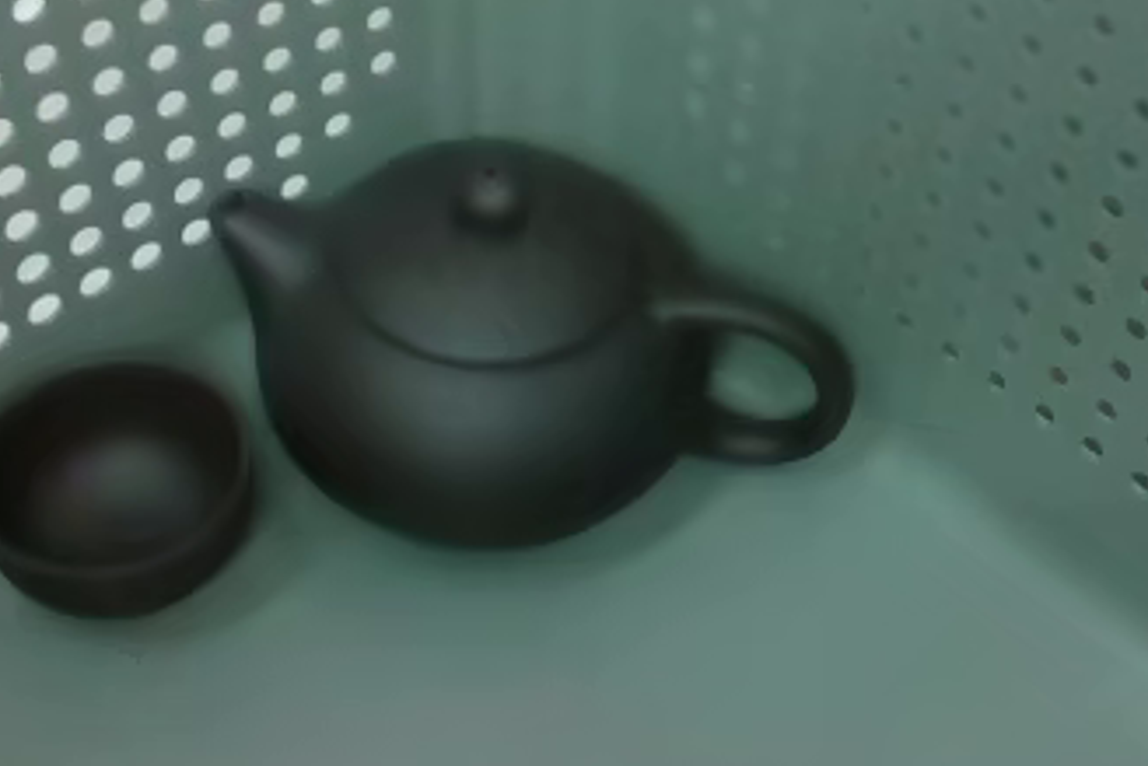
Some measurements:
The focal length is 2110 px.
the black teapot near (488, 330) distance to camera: 0.35 m.
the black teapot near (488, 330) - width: 0.08 m.
